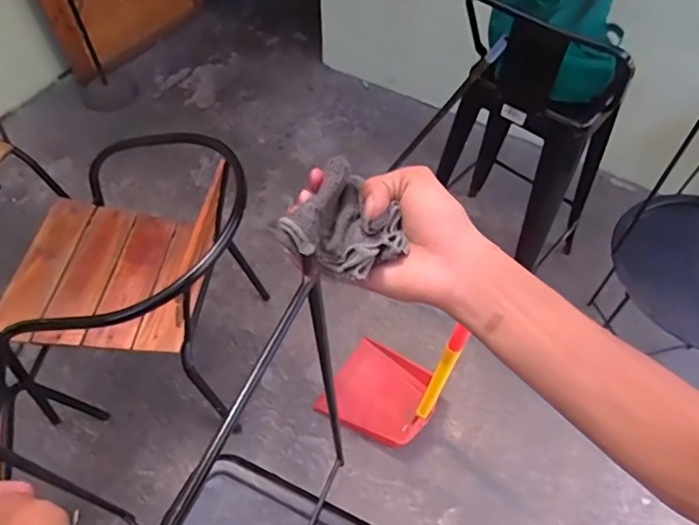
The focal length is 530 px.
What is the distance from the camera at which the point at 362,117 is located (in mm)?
2274

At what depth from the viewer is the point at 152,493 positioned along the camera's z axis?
139.7 cm

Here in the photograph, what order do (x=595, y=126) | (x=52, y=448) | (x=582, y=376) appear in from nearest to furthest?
(x=582, y=376) → (x=595, y=126) → (x=52, y=448)

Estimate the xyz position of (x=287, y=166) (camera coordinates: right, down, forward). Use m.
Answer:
(-0.245, -0.379, 2.111)

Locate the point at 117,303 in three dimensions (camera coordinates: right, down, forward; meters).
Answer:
(-0.548, 0.096, 1.261)

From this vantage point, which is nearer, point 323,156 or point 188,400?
point 188,400

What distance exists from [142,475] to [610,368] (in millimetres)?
1394

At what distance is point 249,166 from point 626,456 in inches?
72.58

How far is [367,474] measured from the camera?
143.6 centimetres

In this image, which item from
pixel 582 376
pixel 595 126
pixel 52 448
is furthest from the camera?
pixel 52 448

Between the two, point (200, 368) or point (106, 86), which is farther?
point (106, 86)

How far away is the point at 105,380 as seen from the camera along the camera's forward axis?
1575 mm

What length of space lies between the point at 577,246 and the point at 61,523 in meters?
1.849

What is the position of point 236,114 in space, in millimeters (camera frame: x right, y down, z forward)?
(-478, -627, 2262)

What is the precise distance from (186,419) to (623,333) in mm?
1304

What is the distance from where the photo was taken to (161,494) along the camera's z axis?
139.5 centimetres

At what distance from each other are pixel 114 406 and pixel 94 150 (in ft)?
4.352

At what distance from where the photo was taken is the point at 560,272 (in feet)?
6.102

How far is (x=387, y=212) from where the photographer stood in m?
0.377

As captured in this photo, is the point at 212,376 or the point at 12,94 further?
the point at 12,94

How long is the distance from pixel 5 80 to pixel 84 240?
4.658ft

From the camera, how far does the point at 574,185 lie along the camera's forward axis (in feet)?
5.459

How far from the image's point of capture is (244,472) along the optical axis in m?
0.701
